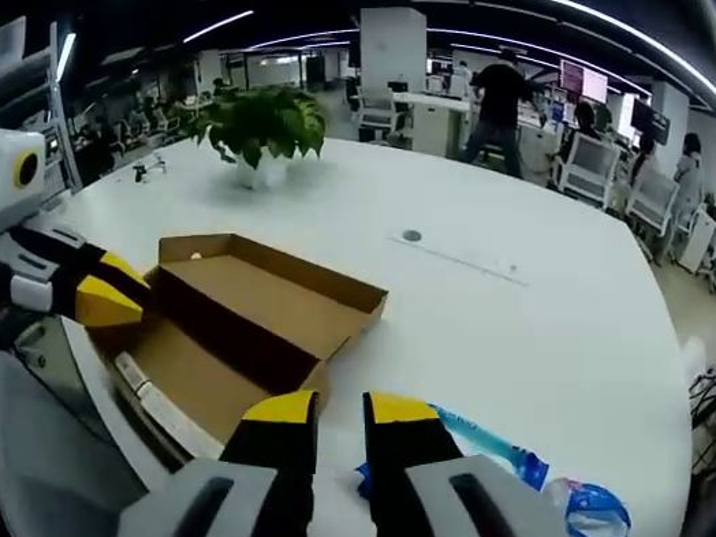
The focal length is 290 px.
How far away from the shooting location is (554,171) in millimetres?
2122

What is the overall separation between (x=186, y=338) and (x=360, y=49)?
598.6cm

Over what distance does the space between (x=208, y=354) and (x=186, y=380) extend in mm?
49

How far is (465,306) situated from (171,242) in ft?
1.504

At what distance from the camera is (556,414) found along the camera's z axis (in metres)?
0.268

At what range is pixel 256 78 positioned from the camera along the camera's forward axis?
5170mm

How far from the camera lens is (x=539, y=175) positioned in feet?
7.796

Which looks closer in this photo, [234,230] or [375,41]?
[234,230]

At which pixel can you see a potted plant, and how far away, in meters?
[258, 127], 0.609 meters

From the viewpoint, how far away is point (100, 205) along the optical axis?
2.537ft

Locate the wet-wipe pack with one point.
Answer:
(488, 451)

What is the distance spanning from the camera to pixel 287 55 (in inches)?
193.87

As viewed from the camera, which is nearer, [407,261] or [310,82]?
[407,261]

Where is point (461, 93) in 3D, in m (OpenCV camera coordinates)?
(1.955, -3.198, 4.351)

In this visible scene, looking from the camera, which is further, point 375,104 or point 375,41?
point 375,41

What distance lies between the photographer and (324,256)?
51.8 centimetres

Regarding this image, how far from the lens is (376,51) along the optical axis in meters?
4.357

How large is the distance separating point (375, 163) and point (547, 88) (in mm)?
5282

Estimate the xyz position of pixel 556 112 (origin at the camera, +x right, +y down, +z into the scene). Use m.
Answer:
(3.613, -2.740, 3.662)

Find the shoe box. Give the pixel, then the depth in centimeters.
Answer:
(249, 319), 28.3 centimeters
